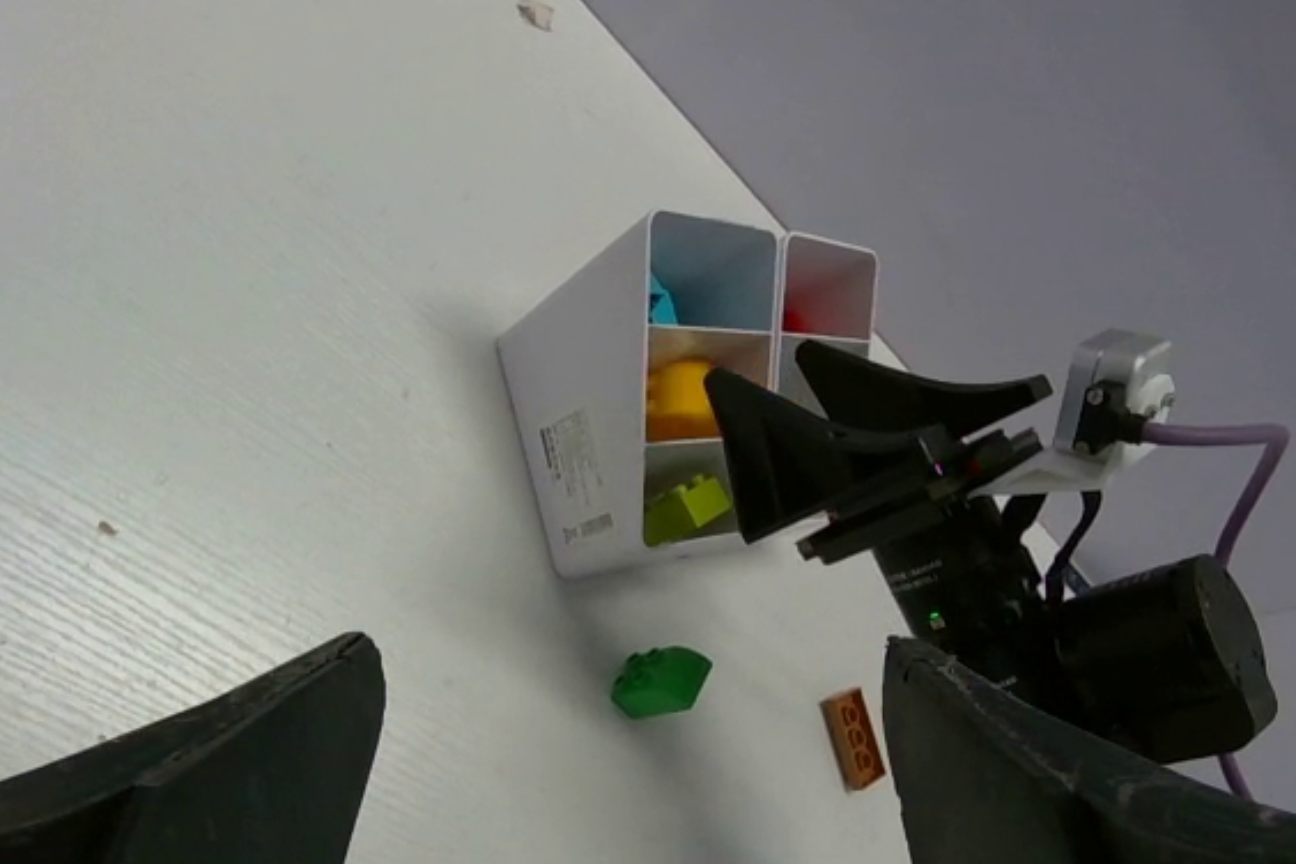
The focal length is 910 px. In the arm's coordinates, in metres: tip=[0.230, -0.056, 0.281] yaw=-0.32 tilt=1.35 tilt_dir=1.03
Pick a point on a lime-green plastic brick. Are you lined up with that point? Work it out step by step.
Lime-green plastic brick: pixel (674, 513)
Spot straight below the gripper: (139, 792)
Offset right in the picture ~ 0.208 m
Offset up in the picture ~ 0.155 m
Picture right, in the arm's axes = (cos(yaw), sin(yaw)) = (cos(-0.32), sin(-0.32)) = (0.949, -0.315)
Picture up, in the arm's axes = (-sin(yaw), cos(yaw)) = (0.315, 0.949)
Move = offset right * picture right + offset up * picture up = 0.208 * (0.949, -0.315) + 0.155 * (0.315, 0.949) = (0.246, 0.082) m
Goal = tip + move = (0.230, -0.056) + (0.246, 0.082) = (0.476, 0.026) m
Length of the move = sqrt(0.246**2 + 0.082**2) = 0.259 m
Lined up (within 0.02 m)? 0.259 >= 0.02, so no
